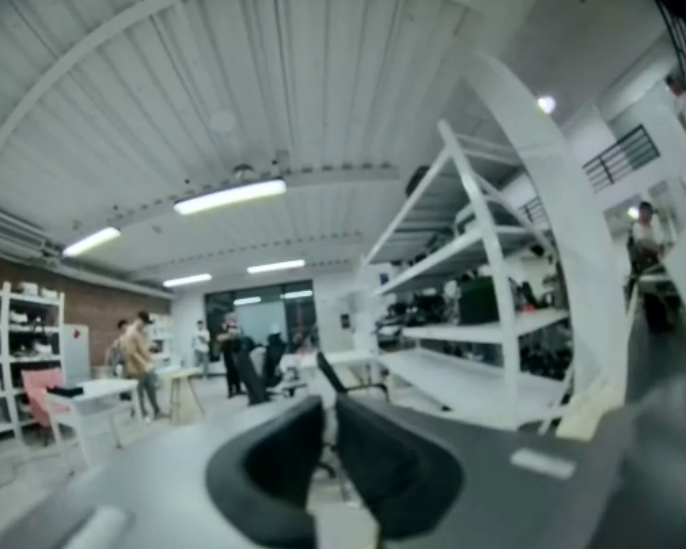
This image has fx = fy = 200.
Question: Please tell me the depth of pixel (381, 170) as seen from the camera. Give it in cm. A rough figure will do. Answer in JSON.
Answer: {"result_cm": 240}

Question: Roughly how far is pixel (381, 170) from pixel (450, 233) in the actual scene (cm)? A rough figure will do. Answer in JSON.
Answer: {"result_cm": 151}

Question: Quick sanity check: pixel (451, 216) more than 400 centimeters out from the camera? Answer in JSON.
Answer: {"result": false}

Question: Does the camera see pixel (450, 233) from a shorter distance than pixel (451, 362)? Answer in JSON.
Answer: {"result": true}

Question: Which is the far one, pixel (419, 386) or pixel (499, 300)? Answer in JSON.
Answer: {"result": "pixel (419, 386)"}

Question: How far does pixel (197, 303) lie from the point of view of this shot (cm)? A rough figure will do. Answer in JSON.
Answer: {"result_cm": 434}

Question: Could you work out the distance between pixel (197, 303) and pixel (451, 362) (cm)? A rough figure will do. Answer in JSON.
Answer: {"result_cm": 534}

